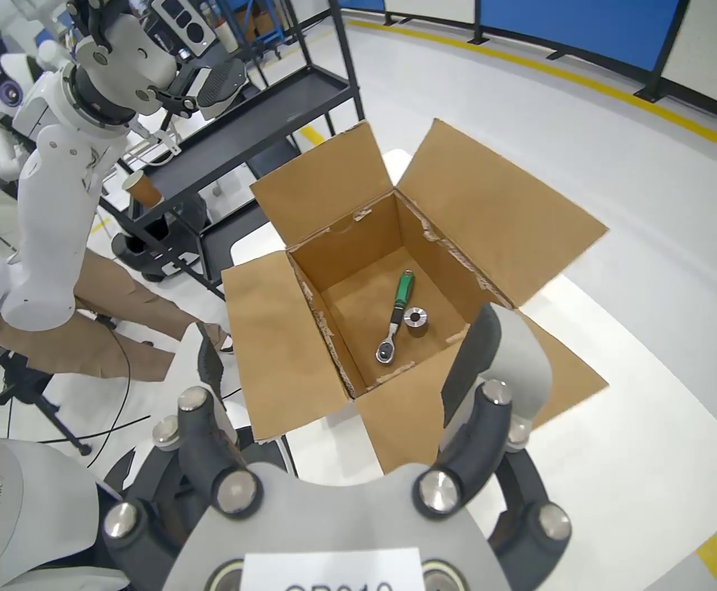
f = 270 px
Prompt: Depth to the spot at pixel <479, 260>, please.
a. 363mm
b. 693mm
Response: a

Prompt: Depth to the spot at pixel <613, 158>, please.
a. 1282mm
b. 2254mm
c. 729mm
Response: a

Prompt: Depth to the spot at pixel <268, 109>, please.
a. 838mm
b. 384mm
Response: a

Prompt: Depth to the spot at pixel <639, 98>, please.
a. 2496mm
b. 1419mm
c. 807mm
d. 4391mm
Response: b

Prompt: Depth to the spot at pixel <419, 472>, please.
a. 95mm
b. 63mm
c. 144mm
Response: b

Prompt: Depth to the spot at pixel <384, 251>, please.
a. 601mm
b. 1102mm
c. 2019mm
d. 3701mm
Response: a

